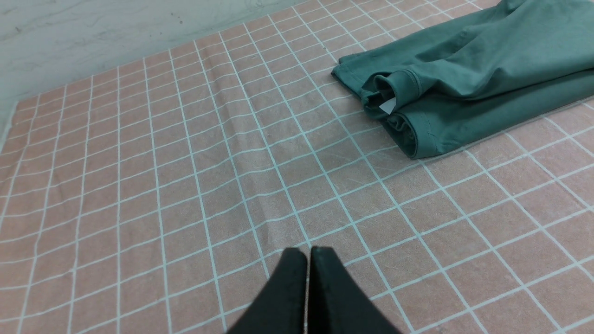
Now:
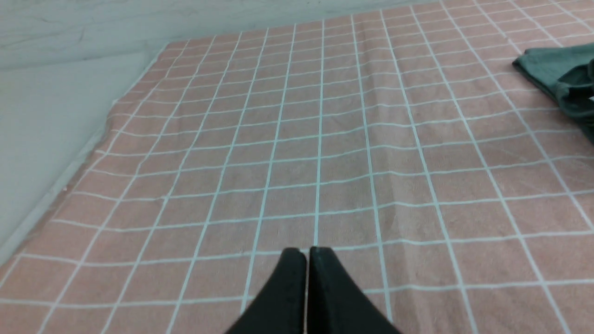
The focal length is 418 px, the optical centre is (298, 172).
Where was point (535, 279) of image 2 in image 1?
[365, 253]
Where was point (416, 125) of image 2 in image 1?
[270, 146]
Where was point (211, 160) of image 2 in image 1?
[104, 222]
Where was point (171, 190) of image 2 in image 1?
[75, 261]
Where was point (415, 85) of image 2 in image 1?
[262, 108]
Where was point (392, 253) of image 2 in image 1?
[272, 263]
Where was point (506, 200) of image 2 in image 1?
[341, 196]
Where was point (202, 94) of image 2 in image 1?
[72, 155]
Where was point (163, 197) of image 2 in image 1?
[71, 270]
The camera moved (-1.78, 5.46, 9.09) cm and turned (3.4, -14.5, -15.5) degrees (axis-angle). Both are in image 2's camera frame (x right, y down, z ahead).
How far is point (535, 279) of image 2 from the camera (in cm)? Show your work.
In image 1: (365, 253)
Lens distortion: small
Corrected for the turn = (365, 253) rotated by (-3.4, 14.5, 15.5) degrees = (450, 317)
Shift in x = 450 − 535 = -85 px
Pixels from centre = 450 − 298 = 152 px
Depth = (focal length × move right − pixels from centre × move ahead) / shift = (418 × (-1.78) − 152 × 9.09) / (-85) = (-744.04 − 1381.68) / (-85) = -2125.72 / (-85) = 25.0 cm
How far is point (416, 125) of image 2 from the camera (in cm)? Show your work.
In image 1: (270, 146)
Lens distortion: small
Corrected for the turn = (270, 146) rotated by (-3.4, 14.5, 15.5) degrees = (380, 178)
Shift in y = 178 − 125 = 53 px
Pixels from centre = 178 − 172 = 6 px
Depth = (focal length × move down − pixels from centre × move ahead) / shift = (418 × 5.46 − 6 × 9.09) / 53 = (2282.28 − 54.54) / 53 = 2227.74 / 53 = 42.0 cm
